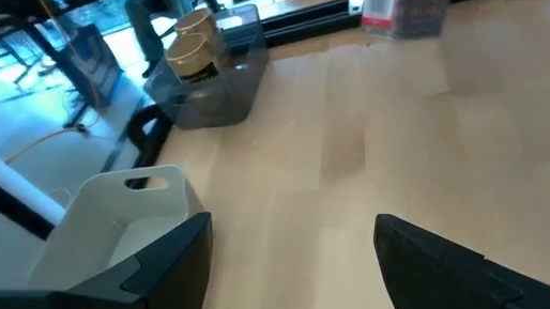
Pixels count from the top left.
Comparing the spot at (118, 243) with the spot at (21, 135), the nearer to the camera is the spot at (118, 243).
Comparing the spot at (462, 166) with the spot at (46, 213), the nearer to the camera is the spot at (462, 166).
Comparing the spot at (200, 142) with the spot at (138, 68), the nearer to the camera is the spot at (200, 142).
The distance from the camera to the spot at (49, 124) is 2.78m.
